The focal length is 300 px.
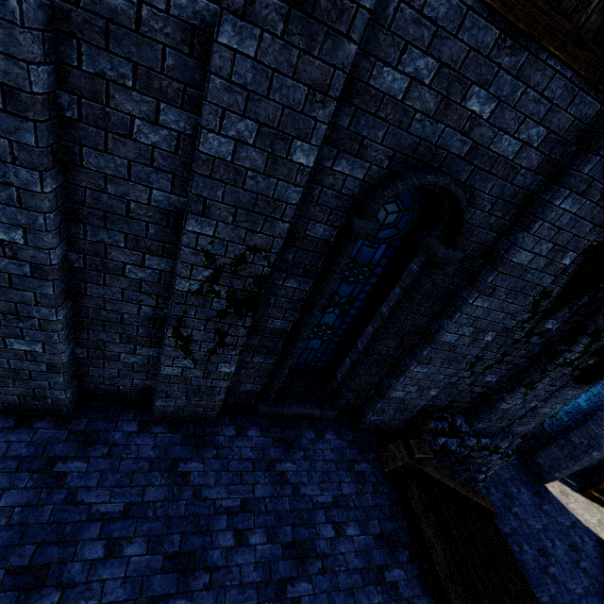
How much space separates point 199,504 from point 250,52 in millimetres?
5104

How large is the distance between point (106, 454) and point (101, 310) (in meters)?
2.09

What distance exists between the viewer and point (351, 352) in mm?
5133

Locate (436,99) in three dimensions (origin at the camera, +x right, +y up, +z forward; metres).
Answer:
(1.26, 1.90, 2.83)

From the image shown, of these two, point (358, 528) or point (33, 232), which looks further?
point (358, 528)

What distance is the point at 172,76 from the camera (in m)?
2.43

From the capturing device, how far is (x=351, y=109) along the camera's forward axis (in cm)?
277

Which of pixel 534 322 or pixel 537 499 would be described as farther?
pixel 537 499

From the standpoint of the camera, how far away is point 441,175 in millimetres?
3123

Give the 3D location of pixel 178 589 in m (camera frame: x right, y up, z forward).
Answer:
(-1.41, -3.29, 3.46)

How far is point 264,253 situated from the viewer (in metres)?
3.24

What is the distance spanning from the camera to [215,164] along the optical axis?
2615mm

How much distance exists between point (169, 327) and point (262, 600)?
137 inches

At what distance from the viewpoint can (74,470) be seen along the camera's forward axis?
3.94 metres

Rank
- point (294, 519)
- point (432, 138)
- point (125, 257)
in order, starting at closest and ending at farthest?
point (432, 138) → point (125, 257) → point (294, 519)

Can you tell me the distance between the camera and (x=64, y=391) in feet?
13.4

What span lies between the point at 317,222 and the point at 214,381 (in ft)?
8.98

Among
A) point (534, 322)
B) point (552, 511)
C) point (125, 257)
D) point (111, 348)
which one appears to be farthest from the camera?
point (552, 511)

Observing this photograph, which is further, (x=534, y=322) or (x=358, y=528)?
(x=534, y=322)

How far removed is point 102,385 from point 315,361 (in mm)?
3453

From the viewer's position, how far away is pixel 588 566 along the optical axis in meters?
9.14

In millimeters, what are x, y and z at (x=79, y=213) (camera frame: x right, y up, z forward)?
(-2181, 866, 2963)

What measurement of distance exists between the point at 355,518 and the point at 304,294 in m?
3.68
